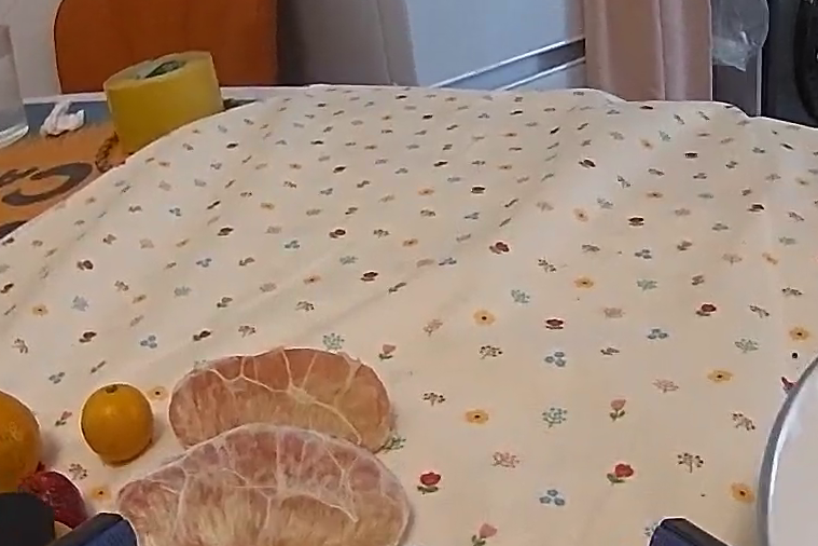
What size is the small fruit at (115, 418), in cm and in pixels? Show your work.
True size ≈ 2.5 cm
Opposite edges: (99, 390), (137, 456)
Size in pixels = √((137 − 99)² + (456 − 390)²) = 76 px
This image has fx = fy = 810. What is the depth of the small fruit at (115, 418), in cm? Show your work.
Distance = focal length × true size / size in pixels = 810 × 2.5 / 76 = 26.6 cm
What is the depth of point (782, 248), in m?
0.307
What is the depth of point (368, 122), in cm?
49.5
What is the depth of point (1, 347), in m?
0.304
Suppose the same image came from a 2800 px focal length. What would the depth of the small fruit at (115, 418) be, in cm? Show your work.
Distance = focal length × true size / size in pixels = 2800 × 2.5 / 76 = 92.1 cm
